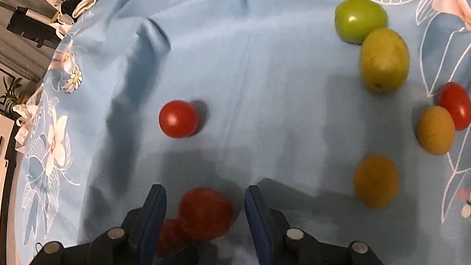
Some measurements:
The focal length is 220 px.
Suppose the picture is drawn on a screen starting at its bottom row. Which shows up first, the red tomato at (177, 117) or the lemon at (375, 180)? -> the lemon
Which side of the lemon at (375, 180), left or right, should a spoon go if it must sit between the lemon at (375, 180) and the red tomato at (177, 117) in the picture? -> left
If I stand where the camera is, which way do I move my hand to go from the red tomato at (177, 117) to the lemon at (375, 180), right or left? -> right
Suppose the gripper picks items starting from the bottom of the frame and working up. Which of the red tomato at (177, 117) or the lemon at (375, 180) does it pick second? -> the red tomato
